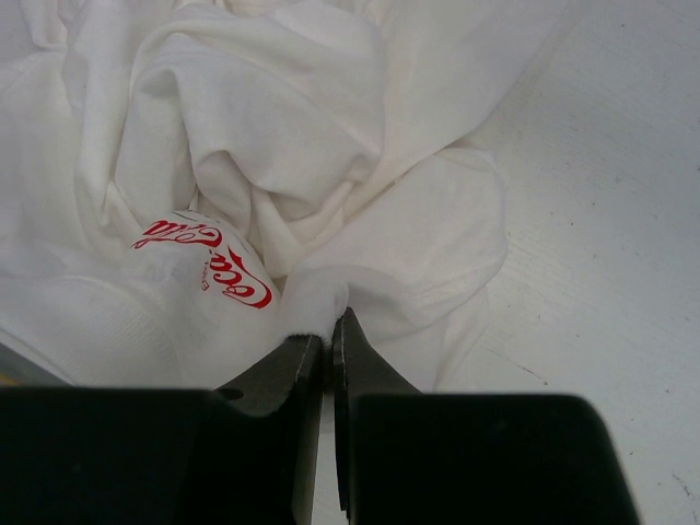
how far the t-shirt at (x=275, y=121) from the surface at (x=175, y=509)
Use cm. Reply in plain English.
Best guess: 17.4 cm.
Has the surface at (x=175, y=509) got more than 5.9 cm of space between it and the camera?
No.
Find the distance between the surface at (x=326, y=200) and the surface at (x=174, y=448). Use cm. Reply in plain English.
My estimate is 18.2 cm.
